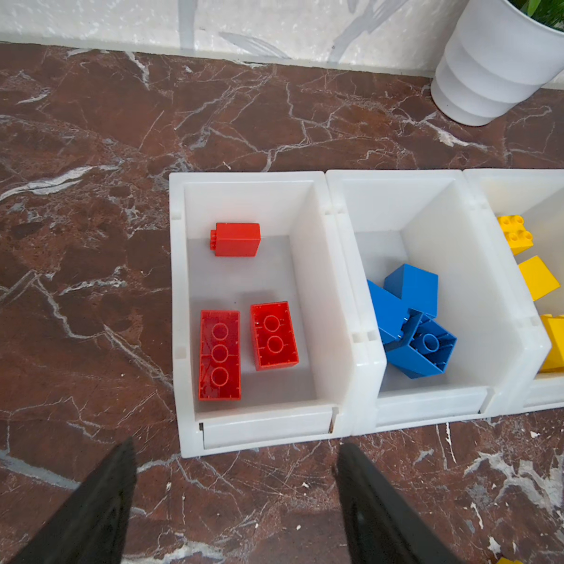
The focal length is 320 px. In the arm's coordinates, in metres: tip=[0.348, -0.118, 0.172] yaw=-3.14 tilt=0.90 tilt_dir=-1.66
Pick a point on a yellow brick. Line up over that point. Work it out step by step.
Yellow brick: pixel (543, 283)
Going straight down, the gripper lands at: (210, 448)
Offset right in the image ≈ 0.299 m
Offset up in the image ≈ 0.123 m
Image right, in the arm's axes = (cos(yaw), sin(yaw)) = (cos(-3.14), sin(-3.14)) = (-1.000, -0.002)
Image up, in the arm's axes = (-sin(yaw), cos(yaw)) = (0.002, -1.000)
Move = offset right × image right + offset up × image up = 0.299 × (-1.000, -0.002) + 0.123 × (0.002, -1.000) = (-0.299, -0.124) m
Target = tip + move = (0.348, -0.118) + (-0.299, -0.124) = (0.049, -0.242) m
Distance to move = √((-0.299)² + (-0.124)²) = 0.324 m
Lined up already (within 0.02 m)? 0.324 ≥ 0.02, so no
